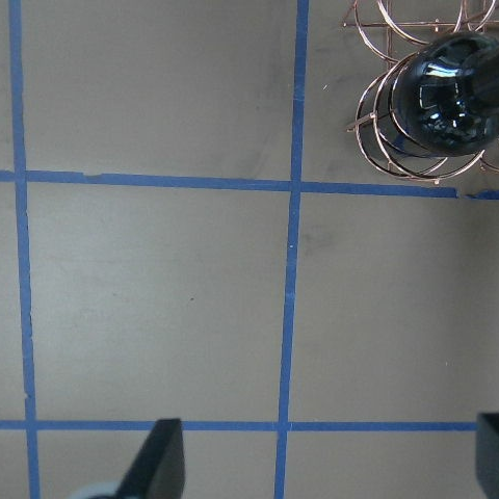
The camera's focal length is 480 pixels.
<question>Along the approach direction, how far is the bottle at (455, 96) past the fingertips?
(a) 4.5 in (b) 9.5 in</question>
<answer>(a)</answer>
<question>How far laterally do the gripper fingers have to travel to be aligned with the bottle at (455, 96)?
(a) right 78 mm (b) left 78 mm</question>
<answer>(a)</answer>
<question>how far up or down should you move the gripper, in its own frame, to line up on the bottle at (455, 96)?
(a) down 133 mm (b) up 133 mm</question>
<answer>(b)</answer>
